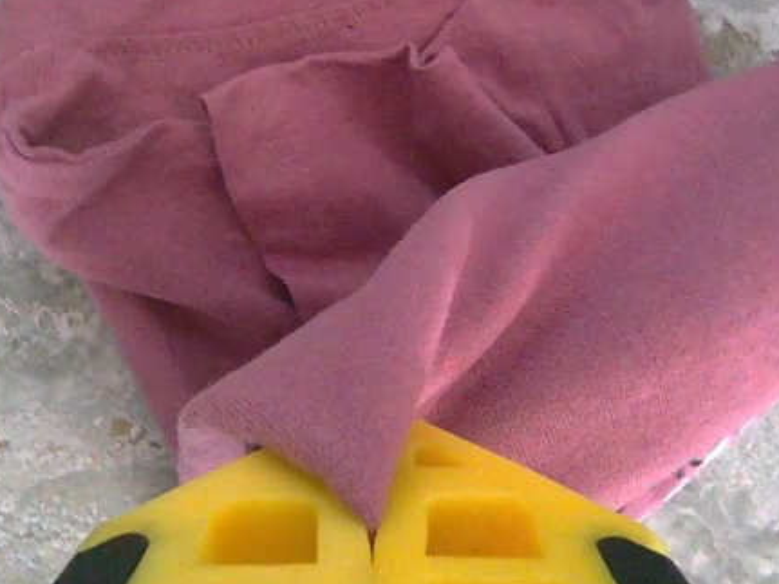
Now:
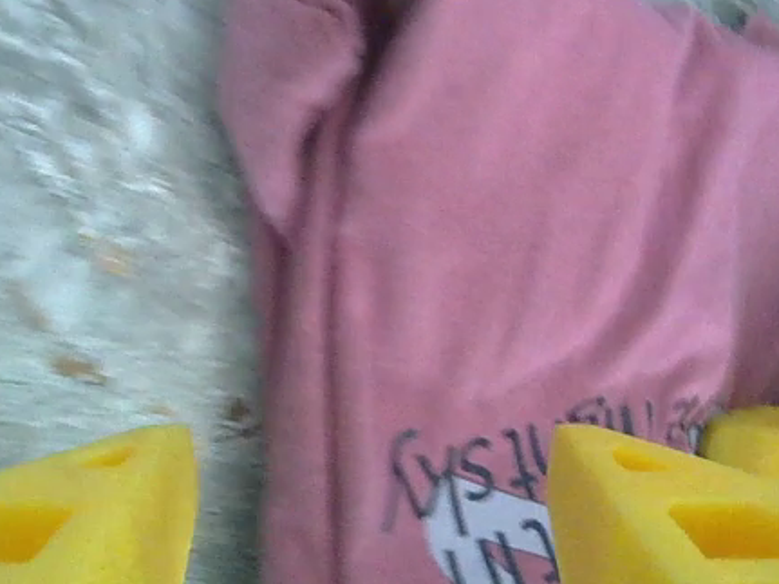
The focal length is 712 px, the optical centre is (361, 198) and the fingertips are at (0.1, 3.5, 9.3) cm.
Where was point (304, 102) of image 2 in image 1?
[61, 189]
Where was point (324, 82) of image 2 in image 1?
[65, 166]
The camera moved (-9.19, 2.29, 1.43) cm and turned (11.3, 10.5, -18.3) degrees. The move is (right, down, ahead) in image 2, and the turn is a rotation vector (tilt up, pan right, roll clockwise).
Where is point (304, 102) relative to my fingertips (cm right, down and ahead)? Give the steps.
Match in image 1: (61, 189)
Lens distortion: small
With the camera's turn undone = (61, 189) rotated by (-11.3, -10.5, 18.3) degrees = (-110, 208)
Shift in x = -110 - 304 = -414 px
Pixels from centre = -110 - 361 = -471 px
Depth = (focal length · move right - pixels from centre · move ahead) / shift = (712 · (-9.19) - (-471) · 1.43) / (-414) = (-6543.28 - (-673.53)) / (-414) = -5869.75 / (-414) = 14.2 cm
Right of the camera = (x - centre x) · depth / focal length = (304 - 361) · 14.2 / 712 = -1.1 cm
Down from the camera = (y - centre y) · depth / focal length = (102 - 198) · 14.2 / 712 = -1.9 cm
From the fingertips = (right, down, depth) - fingertips = (-1.1, -1.9, 14.2) - (0.1, 3.5, 9.3) = (-1.2, -5.4, 4.9) cm
Would closing now pinch that exact spot? no
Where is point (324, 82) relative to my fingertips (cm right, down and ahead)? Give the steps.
Match in image 1: (65, 166)
Lens distortion: small
With the camera's turn undone = (65, 166) rotated by (-11.3, -10.5, 18.3) degrees = (-94, 186)
Shift in x = -94 - 324 = -418 px
Pixels from centre = -94 - 361 = -455 px
Depth = (focal length · move right - pixels from centre · move ahead) / shift = (712 · (-9.19) - (-455) · 1.43) / (-418) = (-6543.28 - (-650.65)) / (-418) = -5892.63 / (-418) = 14.1 cm
Right of the camera = (x - centre x) · depth / focal length = (324 - 361) · 14.1 / 712 = -0.7 cm
Down from the camera = (y - centre y) · depth / focal length = (82 - 198) · 14.1 / 712 = -2.3 cm
From the fingertips = (right, down, depth) - fingertips = (-0.7, -2.3, 14.1) - (0.1, 3.5, 9.3) = (-0.8, -5.8, 4.8) cm
Would closing now pinch that exact spot? no
